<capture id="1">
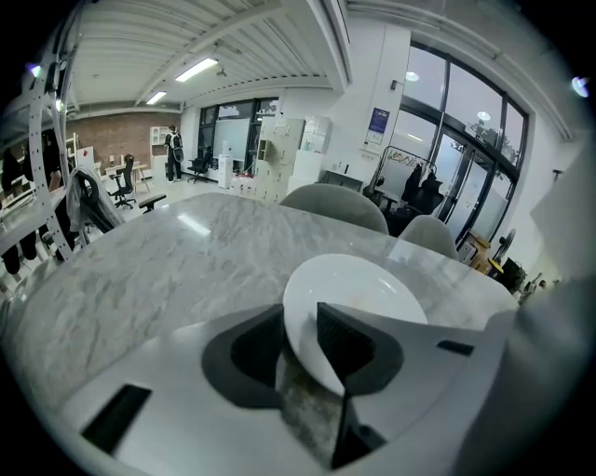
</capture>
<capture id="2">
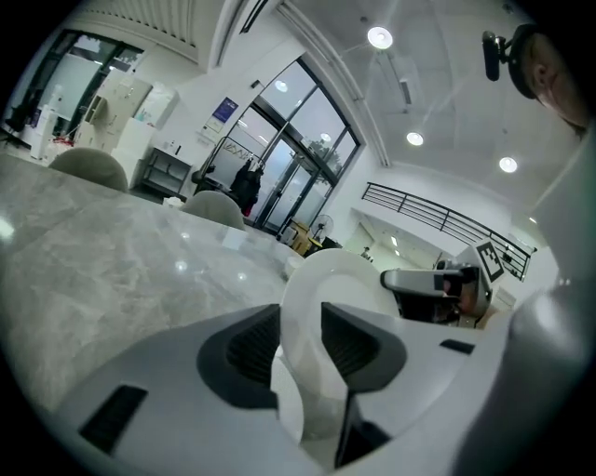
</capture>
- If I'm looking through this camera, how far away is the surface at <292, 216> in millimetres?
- 4048 mm
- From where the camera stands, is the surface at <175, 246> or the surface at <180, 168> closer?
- the surface at <175, 246>
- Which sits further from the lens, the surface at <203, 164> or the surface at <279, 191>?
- the surface at <279, 191>
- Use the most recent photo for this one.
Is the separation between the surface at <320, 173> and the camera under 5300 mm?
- yes
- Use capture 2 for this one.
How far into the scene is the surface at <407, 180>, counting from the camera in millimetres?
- 4118 mm
